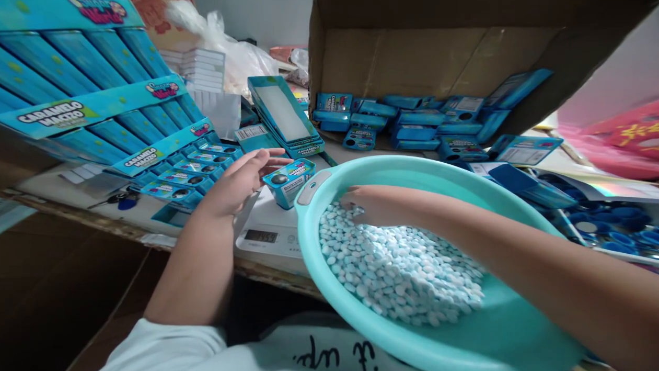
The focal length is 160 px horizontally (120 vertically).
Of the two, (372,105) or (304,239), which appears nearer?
(304,239)

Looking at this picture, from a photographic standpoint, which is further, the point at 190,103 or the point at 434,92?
the point at 434,92

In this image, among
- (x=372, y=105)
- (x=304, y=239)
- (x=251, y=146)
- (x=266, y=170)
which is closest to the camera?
(x=304, y=239)

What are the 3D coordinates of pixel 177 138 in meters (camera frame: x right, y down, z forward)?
(-0.296, -0.121, 0.287)

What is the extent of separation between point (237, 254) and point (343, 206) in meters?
0.216

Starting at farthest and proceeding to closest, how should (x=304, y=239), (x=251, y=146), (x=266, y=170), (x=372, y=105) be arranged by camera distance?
1. (x=372, y=105)
2. (x=251, y=146)
3. (x=266, y=170)
4. (x=304, y=239)

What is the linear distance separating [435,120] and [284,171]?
399 mm

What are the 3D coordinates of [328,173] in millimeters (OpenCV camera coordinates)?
(-3, -24, 255)

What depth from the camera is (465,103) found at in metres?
0.437

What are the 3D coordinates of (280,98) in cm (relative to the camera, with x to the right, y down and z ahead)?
(-12.7, -29.7, 40.9)

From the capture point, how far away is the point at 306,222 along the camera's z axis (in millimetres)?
204

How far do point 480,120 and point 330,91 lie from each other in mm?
418

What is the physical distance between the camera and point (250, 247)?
255 millimetres

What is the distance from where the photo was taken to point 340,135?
485 mm

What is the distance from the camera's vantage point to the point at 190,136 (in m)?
0.310

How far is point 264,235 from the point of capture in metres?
0.271

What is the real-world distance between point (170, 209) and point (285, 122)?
359 mm

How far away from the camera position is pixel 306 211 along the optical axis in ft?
0.690

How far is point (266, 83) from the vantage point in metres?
0.383

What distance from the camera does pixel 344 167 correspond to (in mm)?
265

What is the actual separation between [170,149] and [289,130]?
0.261m

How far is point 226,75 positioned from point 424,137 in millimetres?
636

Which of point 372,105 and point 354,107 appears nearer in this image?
point 372,105
